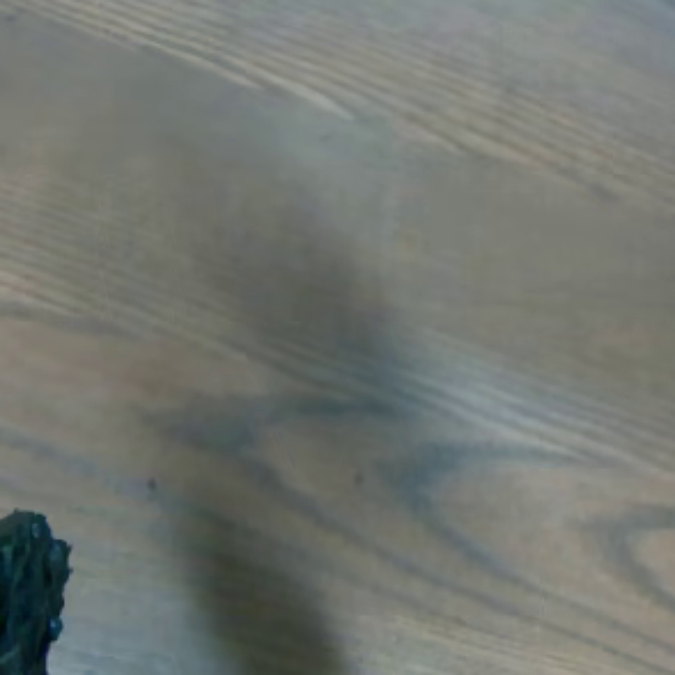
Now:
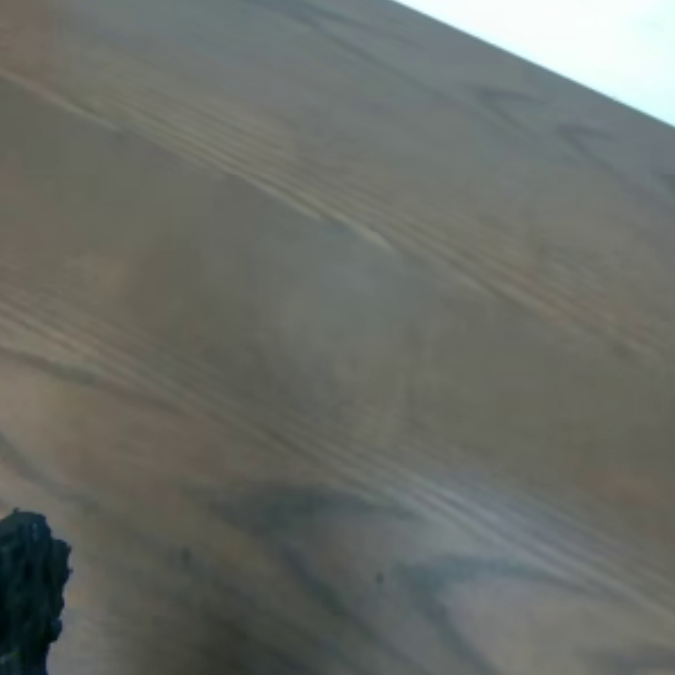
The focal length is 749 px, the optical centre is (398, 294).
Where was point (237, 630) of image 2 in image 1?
[216, 554]
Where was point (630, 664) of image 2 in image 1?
[623, 528]
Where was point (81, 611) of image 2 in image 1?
hidden
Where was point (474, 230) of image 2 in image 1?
[431, 75]
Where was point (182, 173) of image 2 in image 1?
[89, 53]
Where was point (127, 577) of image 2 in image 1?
[93, 518]
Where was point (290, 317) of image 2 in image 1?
[233, 208]
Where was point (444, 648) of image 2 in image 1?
[432, 540]
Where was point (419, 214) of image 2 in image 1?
[367, 65]
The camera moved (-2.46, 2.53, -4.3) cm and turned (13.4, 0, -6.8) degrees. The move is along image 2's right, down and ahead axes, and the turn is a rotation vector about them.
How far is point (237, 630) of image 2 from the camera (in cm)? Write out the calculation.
In image 1: (216, 554)
Lens distortion: small
Corrected for the turn = (216, 554) rotated by (-13.4, 0, 6.8) degrees = (151, 744)
Shift in y = 744 − 630 = 114 px
Pixels from centre = 744 − 294 = 450 px
Depth = (focal length × move down − pixels from centre × move ahead) ÷ shift = (749 × 2.53 − 450 × (-4.3)) ÷ 114 = (1894.97 − (-1935)) ÷ 114 = 3829.97 ÷ 114 = 33.6 cm
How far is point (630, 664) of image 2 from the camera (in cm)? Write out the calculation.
In image 1: (623, 528)
Lens distortion: small
Corrected for the turn = (623, 528) rotated by (-13.4, 0, 6.8) degrees = (605, 769)
Shift in y = 769 − 664 = 105 px
Pixels from centre = 769 − 294 = 475 px
Depth = (focal length × move down − pixels from centre × move ahead) ÷ shift = (749 × 2.53 − 475 × (-4.3)) ÷ 105 = (1894.97 − (-2042.5)) ÷ 105 = 3937.47 ÷ 105 = 37.5 cm
